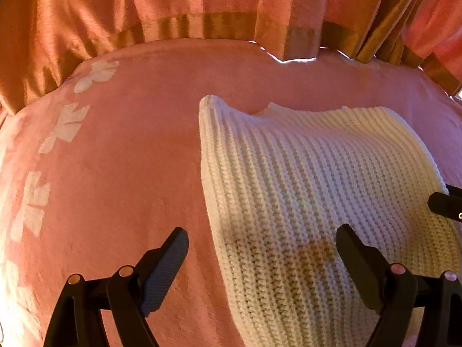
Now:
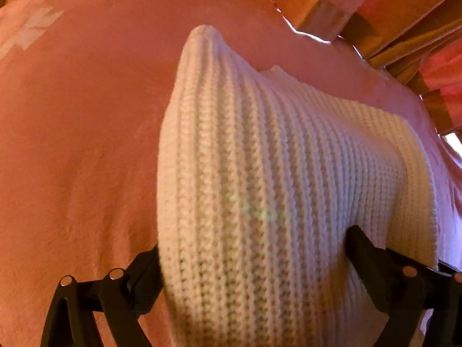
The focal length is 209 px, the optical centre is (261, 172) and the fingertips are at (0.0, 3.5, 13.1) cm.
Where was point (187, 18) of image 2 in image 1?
[192, 87]
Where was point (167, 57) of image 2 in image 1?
[189, 124]
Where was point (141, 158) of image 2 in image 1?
[193, 199]
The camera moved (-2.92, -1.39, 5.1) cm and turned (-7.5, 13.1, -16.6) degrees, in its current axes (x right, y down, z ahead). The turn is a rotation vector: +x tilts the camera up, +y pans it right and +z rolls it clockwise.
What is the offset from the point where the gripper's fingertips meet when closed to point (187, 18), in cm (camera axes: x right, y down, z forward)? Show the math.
In image 1: (192, 87)
Lens distortion: too large to triangulate
Estimated depth ~ 18.6 cm
Right of the camera ~ -8.7 cm
Down from the camera ~ -18.0 cm
From the fingertips = (right, down, depth) - fingertips = (-8.7, -18.0, 18.6) - (0.0, 3.5, 13.1) = (-8.7, -21.5, 5.5) cm
Between the fingers? no
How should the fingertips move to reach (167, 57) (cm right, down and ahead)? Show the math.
In image 1: (189, 124)
Lens distortion: too large to triangulate
Estimated depth ~ 15.5 cm
Right of the camera ~ -8.5 cm
Down from the camera ~ -10.4 cm
From the fingertips = (right, down, depth) - fingertips = (-8.5, -10.4, 15.5) - (0.0, 3.5, 13.1) = (-8.5, -13.9, 2.4) cm
Between the fingers? no
